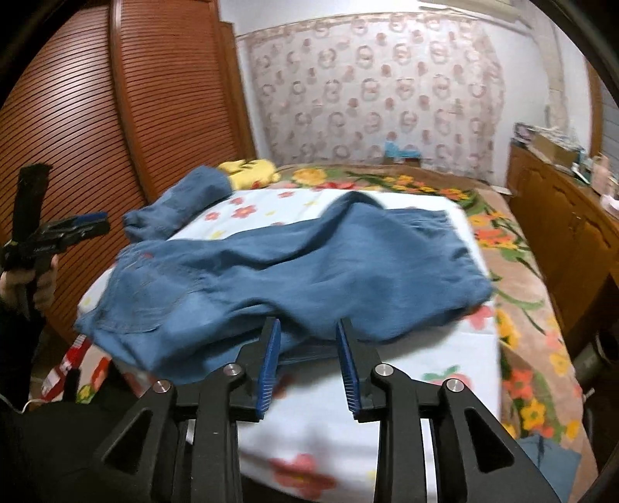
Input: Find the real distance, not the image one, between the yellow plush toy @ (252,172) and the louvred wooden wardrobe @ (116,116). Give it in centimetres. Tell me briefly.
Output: Estimated: 74.7 centimetres.
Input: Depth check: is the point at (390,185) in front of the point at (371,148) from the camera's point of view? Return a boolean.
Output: True
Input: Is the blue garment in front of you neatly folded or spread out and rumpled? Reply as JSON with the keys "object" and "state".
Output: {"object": "blue garment", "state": "spread out and rumpled"}
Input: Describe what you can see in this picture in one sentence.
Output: A rumpled blue garment that looks like denim lies on a white flowered sheet in a bedroom, with a slatted wooden wardrobe on the left, a patterned curtain at the back and a person's hand holding a black device at the left edge.
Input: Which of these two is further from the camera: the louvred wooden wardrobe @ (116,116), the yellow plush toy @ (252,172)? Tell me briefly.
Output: The yellow plush toy is the farther one.
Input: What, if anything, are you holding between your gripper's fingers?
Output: Nothing is held between the gripper's open fingers.
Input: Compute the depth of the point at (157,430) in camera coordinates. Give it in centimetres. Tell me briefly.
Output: I'd estimate 5.2 centimetres.
